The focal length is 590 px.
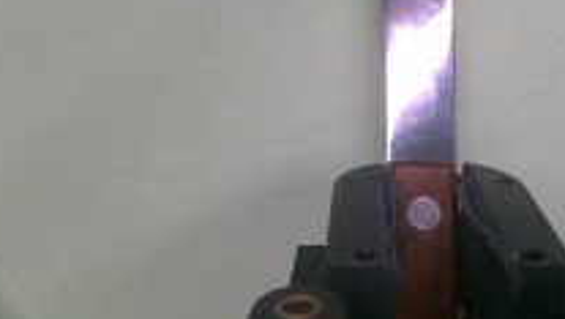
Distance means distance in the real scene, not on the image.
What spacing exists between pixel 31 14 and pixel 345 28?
6.5 cm

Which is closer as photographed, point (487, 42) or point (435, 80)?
point (435, 80)

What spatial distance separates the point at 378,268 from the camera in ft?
0.24

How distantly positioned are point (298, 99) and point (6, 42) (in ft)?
0.20

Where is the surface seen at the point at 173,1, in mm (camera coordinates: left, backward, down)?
(22, -130, -33)

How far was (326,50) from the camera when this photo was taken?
126mm

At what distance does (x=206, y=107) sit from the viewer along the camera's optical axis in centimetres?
12.4

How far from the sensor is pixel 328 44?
0.13 metres

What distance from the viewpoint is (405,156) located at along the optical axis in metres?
0.10

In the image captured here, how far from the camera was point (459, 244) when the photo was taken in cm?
9.0

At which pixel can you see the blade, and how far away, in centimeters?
[418,31], 10.2 centimeters

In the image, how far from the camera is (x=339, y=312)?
0.07 m

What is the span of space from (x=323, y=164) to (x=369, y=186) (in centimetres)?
2.7

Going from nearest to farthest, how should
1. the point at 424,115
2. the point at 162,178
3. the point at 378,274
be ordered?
the point at 378,274 < the point at 424,115 < the point at 162,178

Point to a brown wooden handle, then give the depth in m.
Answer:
(421, 317), 0.088 m

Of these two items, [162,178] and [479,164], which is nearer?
[479,164]

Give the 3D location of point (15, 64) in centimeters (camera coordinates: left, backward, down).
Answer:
(5.3, -12.9, -1.9)

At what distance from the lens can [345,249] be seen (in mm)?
77
